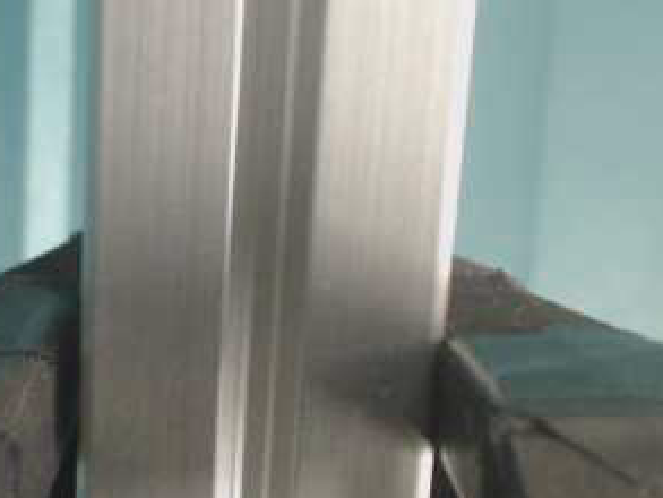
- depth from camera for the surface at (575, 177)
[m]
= 0.464
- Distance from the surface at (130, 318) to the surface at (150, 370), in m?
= 0.005
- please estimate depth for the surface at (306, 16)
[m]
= 0.109
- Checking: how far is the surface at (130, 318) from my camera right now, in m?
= 0.113
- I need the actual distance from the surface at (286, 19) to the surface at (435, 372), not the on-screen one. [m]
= 0.031
